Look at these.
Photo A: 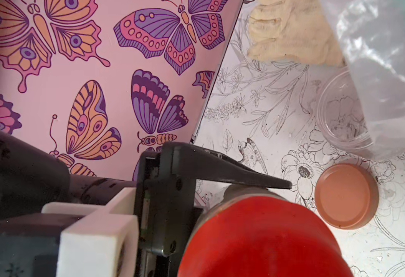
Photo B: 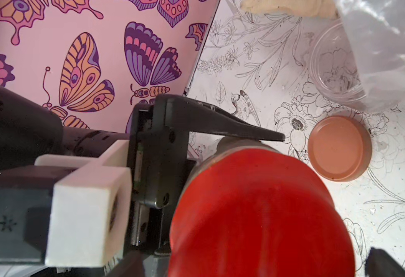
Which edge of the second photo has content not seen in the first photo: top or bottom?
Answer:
bottom
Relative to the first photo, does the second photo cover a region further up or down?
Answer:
down
